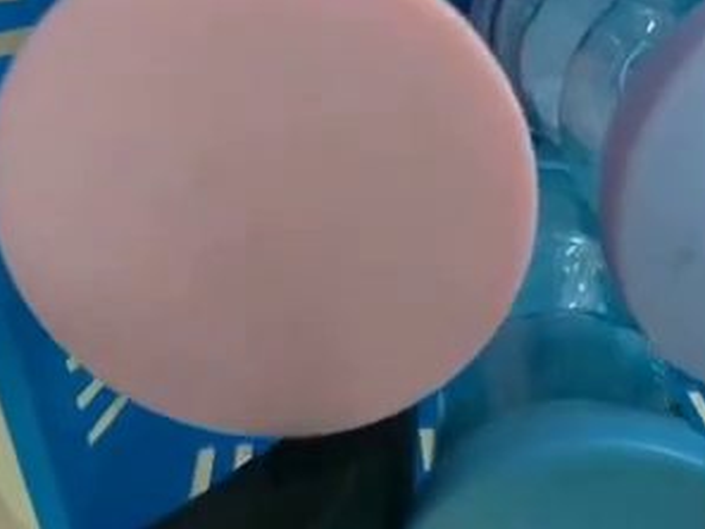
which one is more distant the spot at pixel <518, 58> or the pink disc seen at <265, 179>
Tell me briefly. That's the spot at pixel <518, 58>.
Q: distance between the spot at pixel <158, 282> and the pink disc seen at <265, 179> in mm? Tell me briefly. Around 13mm, point to point.
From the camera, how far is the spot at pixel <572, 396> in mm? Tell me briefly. The camera is 79mm from the spot at pixel <572, 396>.
